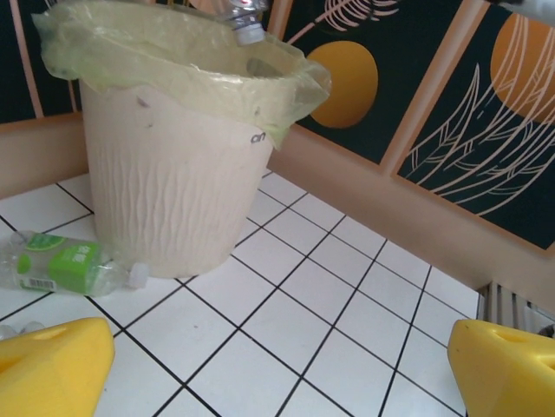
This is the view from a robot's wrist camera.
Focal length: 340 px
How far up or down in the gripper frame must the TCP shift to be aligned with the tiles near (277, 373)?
The up/down move of the end effector in its own frame that lines it up with the tiles near (277, 373) is 29.1 centimetres down.

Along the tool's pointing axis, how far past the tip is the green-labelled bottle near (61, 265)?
Roughly 25.2 centimetres.

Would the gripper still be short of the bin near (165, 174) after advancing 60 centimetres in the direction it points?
no

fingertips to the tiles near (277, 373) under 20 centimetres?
no

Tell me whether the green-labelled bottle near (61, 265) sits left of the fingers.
yes

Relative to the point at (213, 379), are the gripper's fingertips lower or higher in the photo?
The gripper's fingertips are higher in the photo.

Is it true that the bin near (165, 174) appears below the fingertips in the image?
No.

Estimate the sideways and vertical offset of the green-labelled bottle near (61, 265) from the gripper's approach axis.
You'd move 25.0 centimetres to the left and 15.8 centimetres down.

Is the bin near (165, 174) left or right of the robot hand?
I'd say left.

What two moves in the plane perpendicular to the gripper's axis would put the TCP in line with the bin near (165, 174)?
In the gripper frame, pointing the fingers straight at the bin near (165, 174) calls for a shift of 12.2 centimetres to the left and 5.6 centimetres down.

